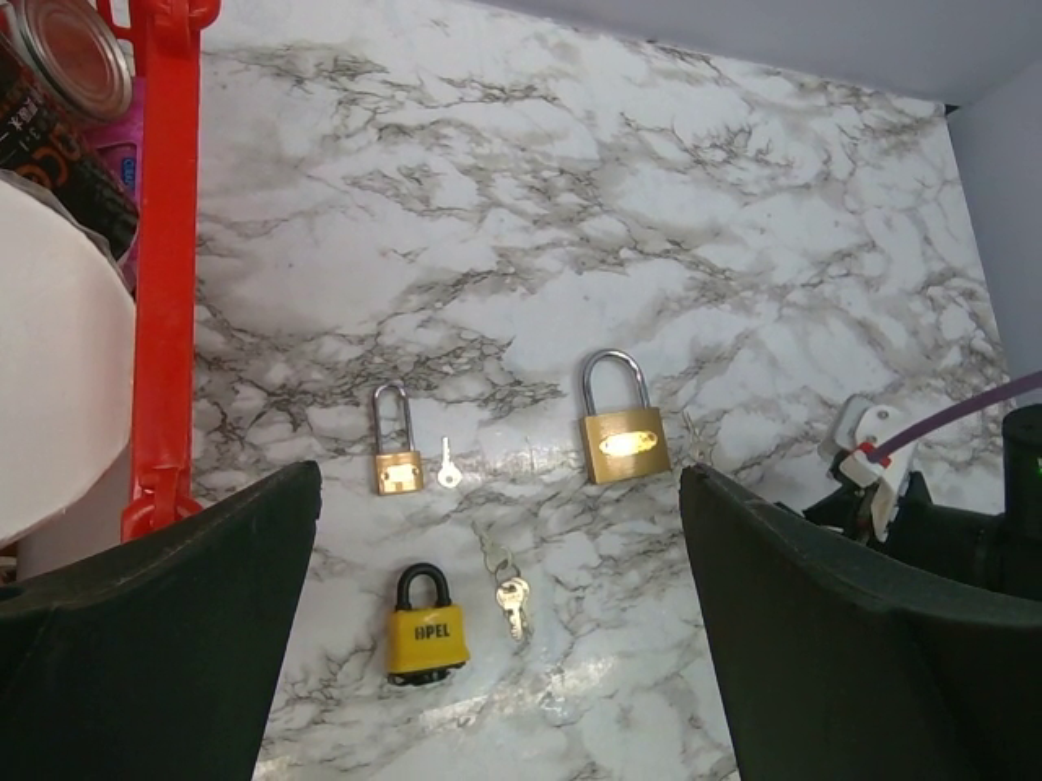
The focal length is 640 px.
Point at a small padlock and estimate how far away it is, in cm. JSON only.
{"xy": [425, 643], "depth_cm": 38.0}
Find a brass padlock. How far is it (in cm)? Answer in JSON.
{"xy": [624, 443], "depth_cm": 47.5}
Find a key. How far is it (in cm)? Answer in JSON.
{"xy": [512, 594], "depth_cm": 43.4}
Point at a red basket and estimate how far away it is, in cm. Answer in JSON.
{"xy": [165, 28], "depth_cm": 18.1}
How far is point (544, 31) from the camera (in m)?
0.54
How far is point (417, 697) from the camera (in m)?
0.40
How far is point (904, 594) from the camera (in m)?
0.07
